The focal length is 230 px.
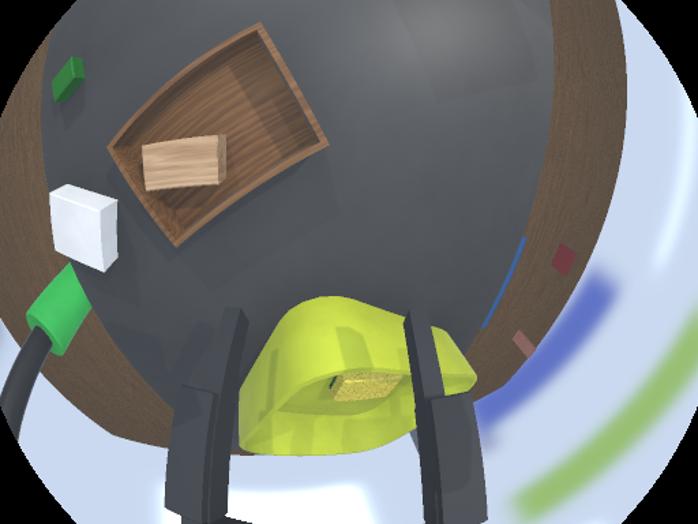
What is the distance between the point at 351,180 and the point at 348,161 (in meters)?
0.014

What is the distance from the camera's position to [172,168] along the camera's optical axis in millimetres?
102

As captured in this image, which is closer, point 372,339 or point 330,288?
point 372,339

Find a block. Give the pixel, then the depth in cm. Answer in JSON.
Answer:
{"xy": [184, 163], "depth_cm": 10.4}

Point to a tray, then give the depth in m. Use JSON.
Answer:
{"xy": [232, 108], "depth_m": 0.112}

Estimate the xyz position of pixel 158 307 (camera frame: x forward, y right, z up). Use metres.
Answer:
(0.171, -0.183, -0.044)

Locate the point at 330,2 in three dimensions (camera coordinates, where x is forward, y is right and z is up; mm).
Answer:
(86, -12, 172)

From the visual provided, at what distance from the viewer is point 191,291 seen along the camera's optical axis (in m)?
0.173

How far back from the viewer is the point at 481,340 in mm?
2276

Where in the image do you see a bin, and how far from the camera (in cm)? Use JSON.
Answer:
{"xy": [327, 351], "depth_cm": 16.0}

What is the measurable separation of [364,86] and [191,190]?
0.450ft

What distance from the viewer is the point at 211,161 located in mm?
109

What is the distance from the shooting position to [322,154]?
0.483ft

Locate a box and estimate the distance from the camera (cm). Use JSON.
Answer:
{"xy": [94, 225], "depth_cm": 9.6}

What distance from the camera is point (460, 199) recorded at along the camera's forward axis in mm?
193

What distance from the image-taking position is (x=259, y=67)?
0.103 meters

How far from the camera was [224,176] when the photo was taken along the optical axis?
0.421ft

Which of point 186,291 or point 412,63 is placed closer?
point 412,63

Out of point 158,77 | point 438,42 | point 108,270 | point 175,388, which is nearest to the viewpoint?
point 158,77

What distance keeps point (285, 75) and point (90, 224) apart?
0.170 metres

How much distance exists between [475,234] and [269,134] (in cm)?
21.0

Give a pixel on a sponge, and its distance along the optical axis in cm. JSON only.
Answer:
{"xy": [363, 385], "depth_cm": 26.4}
